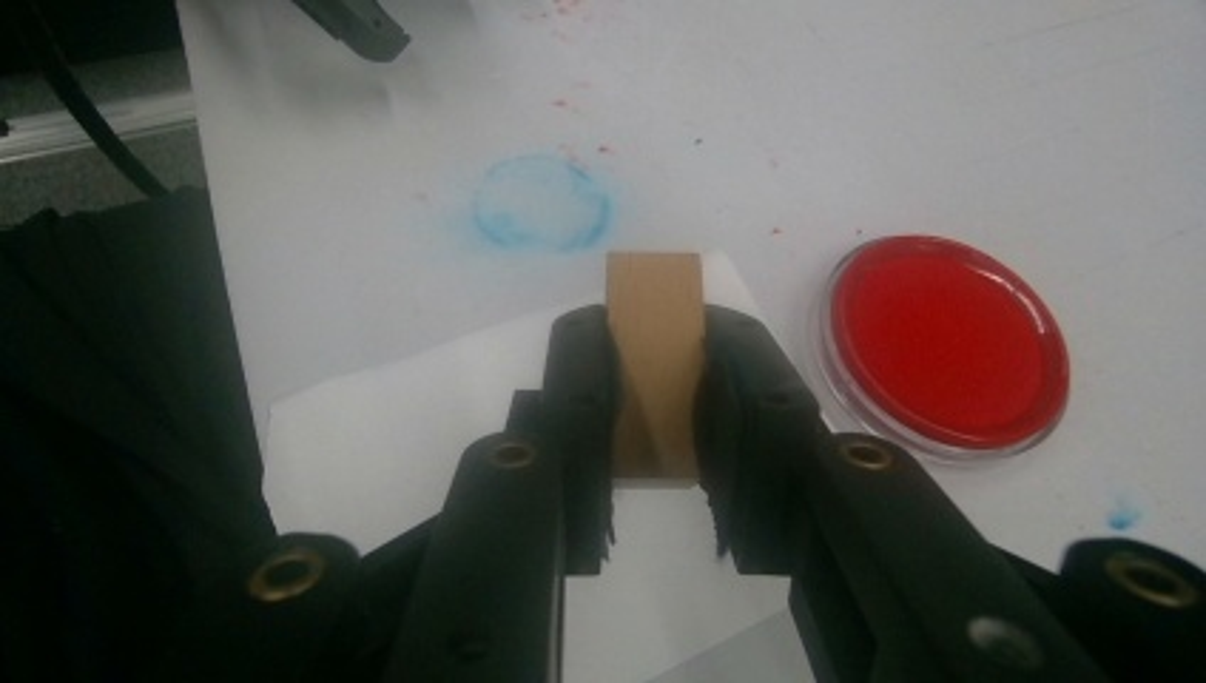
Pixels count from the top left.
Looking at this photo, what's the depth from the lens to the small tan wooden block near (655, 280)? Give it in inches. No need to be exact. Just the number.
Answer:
4
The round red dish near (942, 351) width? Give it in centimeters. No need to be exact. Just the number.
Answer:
8
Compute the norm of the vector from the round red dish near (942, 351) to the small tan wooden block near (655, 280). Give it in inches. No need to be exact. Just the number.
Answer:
5
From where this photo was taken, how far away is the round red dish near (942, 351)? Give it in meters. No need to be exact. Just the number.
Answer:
0.19
